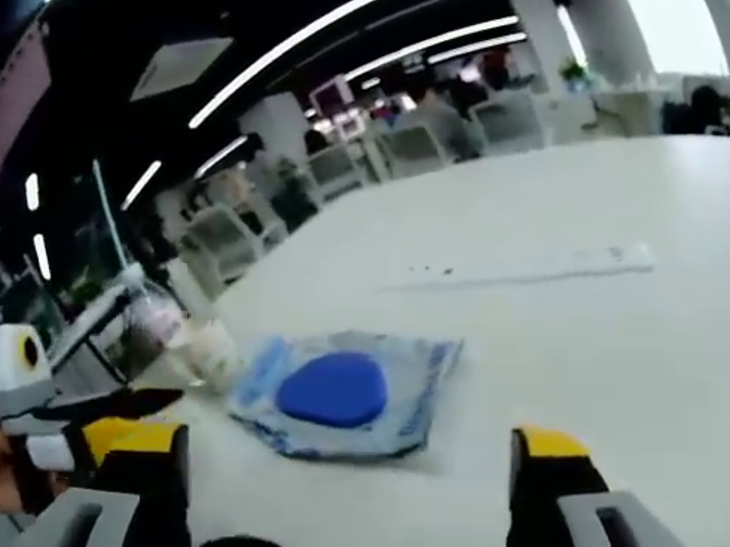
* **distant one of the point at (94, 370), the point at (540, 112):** the point at (540, 112)
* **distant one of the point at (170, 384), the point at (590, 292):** the point at (170, 384)
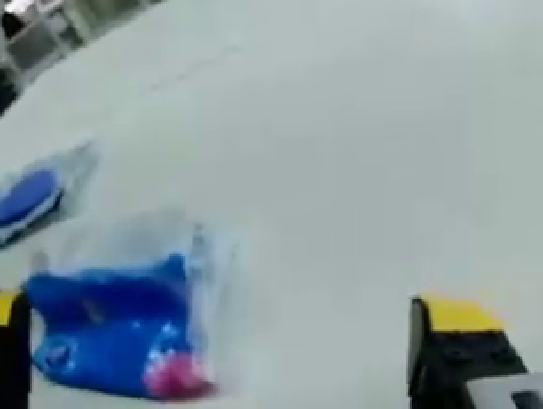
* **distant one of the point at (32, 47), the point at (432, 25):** the point at (32, 47)
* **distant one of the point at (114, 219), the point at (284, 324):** the point at (114, 219)
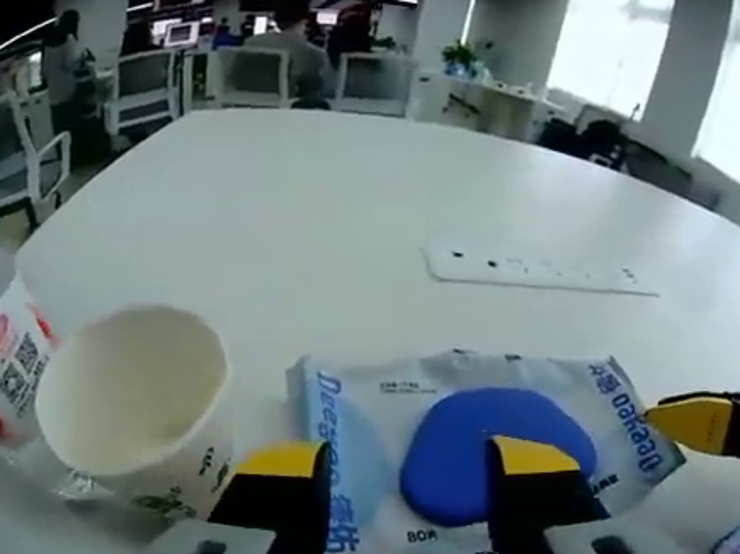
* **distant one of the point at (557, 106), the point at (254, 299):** the point at (557, 106)
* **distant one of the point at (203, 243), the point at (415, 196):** the point at (415, 196)
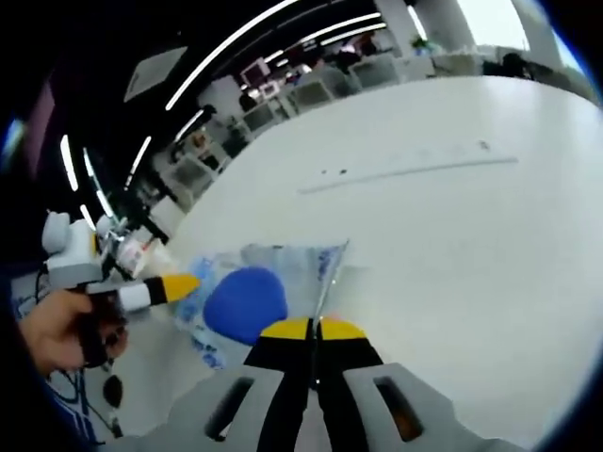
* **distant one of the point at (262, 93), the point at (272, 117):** the point at (262, 93)
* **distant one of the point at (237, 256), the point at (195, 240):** the point at (195, 240)
